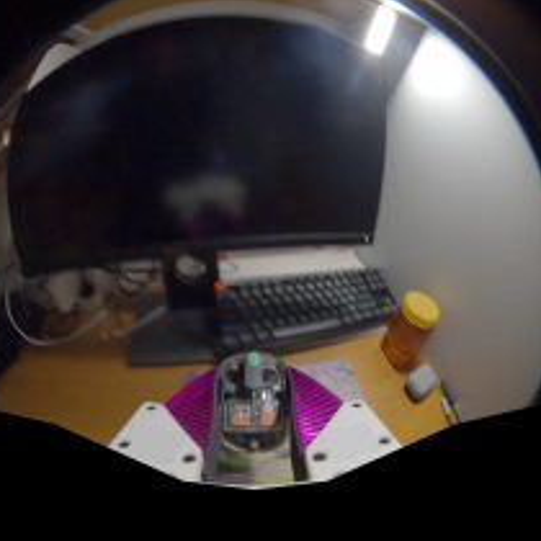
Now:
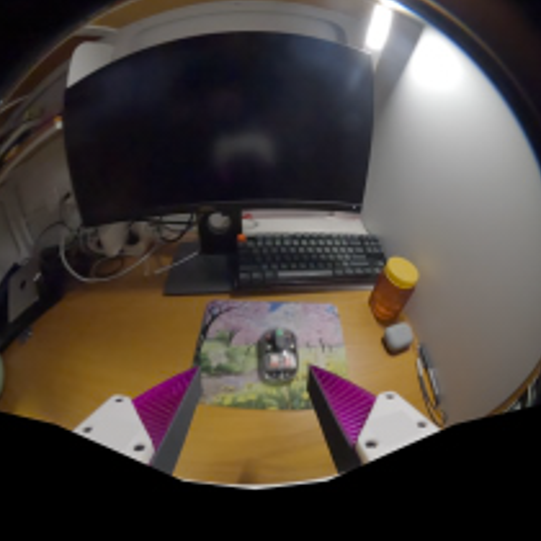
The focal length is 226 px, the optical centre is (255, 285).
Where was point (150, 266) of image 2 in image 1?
[109, 326]
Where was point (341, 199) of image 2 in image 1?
[349, 229]
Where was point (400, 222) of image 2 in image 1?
[408, 250]
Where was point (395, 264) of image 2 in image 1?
[413, 300]
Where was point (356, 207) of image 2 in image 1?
[369, 238]
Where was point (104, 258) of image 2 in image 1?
[56, 314]
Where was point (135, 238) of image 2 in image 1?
[90, 289]
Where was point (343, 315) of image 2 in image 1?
[358, 370]
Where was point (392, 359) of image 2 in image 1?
[417, 406]
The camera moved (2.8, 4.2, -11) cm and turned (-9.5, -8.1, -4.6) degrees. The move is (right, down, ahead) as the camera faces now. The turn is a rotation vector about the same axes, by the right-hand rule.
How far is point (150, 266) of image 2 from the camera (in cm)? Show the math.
Same point in image 1: (109, 326)
Lens distortion: too large to triangulate
Depth by eye ≈ 53.9 cm
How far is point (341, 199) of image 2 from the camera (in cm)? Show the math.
Same point in image 1: (349, 229)
Lens distortion: too large to triangulate
Depth by eye ≈ 35.8 cm
